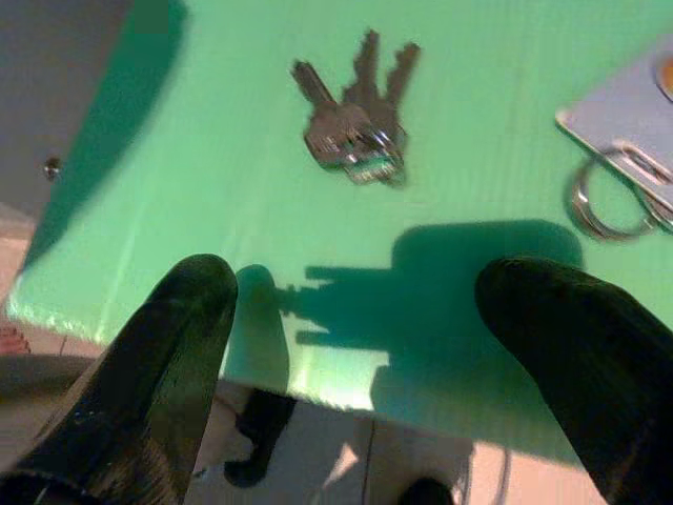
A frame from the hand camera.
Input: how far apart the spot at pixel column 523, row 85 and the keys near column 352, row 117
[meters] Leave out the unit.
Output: 0.047
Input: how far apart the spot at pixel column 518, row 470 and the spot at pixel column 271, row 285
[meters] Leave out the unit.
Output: 0.528
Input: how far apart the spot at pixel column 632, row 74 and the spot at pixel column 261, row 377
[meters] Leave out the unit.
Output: 0.124
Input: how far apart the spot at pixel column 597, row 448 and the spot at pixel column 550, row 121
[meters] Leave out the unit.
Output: 0.079
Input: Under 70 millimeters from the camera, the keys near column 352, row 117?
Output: nope
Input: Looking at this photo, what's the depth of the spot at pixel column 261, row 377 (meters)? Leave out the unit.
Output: 0.110
